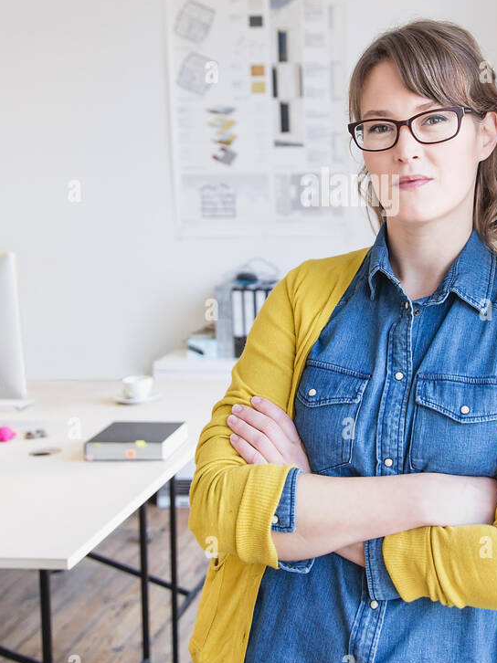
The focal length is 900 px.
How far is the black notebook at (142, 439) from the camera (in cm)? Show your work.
Endpoints: (86, 441), (185, 441)
Real span ≈ 25.8 cm
Apparent span = 185 - 86 = 99 px
Distance = focal length × real span / apparent span = 900 × 25.8 / 99 = 234.5 cm
